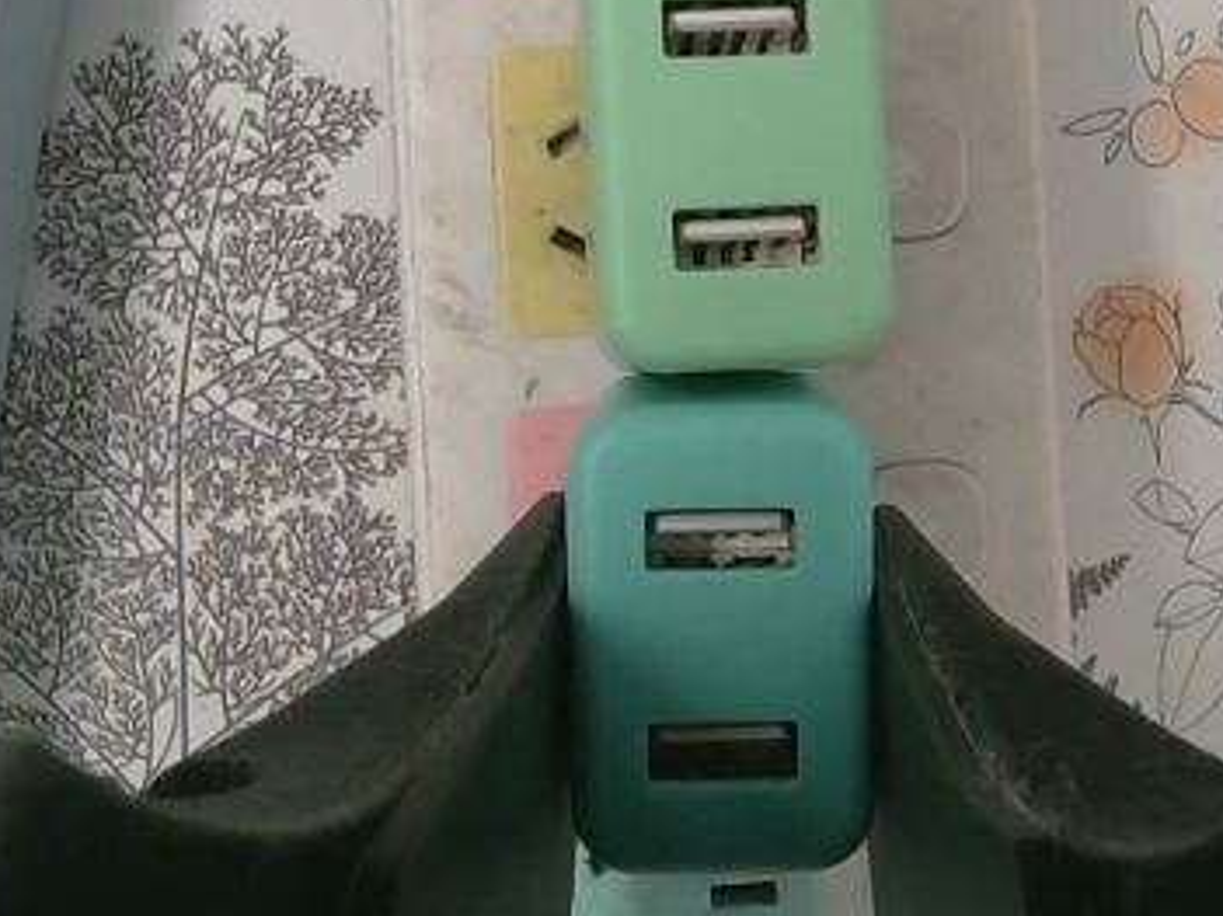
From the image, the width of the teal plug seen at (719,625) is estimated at 2.5 centimetres.
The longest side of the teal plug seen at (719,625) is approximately 4.2 centimetres.
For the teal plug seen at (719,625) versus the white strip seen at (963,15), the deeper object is the white strip.
